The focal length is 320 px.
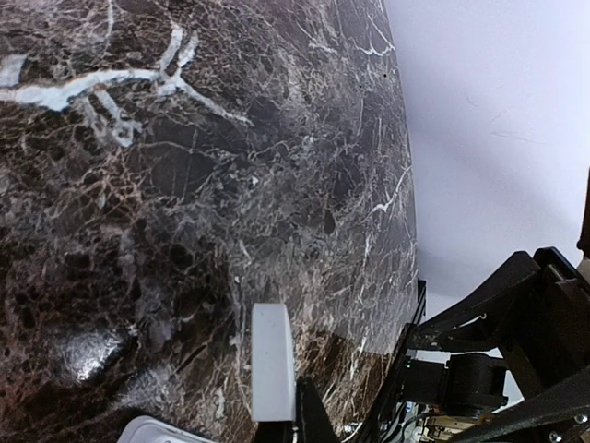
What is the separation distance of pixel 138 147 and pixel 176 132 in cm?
1.7

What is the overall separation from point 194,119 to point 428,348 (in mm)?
152

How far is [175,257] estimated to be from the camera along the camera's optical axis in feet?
0.353

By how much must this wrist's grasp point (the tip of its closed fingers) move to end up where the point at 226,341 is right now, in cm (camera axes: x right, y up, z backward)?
(-2.9, 0.3, -3.6)

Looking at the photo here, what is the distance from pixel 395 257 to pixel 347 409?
18.2cm

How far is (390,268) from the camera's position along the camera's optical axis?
1.099ft

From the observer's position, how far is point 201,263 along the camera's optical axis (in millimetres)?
118

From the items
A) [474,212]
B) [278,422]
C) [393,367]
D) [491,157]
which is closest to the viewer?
[278,422]

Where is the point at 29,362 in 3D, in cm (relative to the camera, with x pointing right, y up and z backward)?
(-7.1, -3.8, -6.1)

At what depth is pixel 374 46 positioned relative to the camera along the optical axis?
1.005 ft

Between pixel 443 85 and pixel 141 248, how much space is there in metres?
0.508

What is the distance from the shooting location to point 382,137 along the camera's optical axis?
0.310 meters

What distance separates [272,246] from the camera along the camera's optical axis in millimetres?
155

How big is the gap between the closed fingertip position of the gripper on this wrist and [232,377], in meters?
0.050

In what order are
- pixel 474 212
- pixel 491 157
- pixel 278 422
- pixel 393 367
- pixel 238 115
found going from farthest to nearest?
1. pixel 474 212
2. pixel 491 157
3. pixel 393 367
4. pixel 238 115
5. pixel 278 422

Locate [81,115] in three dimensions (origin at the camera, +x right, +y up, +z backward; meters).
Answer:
(-0.060, 0.031, -0.076)

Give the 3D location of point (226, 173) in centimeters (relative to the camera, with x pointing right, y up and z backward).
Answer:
(-2.5, 2.0, -12.8)

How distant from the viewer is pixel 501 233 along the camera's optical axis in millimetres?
457

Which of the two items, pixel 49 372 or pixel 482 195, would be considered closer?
pixel 49 372

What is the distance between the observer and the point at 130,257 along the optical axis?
0.092 m

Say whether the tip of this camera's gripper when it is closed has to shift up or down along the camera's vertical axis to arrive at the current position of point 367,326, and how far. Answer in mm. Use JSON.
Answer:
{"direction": "down", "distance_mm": 43}

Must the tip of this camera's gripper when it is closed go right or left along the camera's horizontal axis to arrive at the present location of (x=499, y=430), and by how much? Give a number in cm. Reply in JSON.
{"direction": "right", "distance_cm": 4.6}

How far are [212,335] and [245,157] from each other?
7.8 cm

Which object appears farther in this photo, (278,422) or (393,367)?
(393,367)

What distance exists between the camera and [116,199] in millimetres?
88

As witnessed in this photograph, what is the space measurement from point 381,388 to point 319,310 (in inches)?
8.85

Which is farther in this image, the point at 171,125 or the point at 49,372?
the point at 171,125
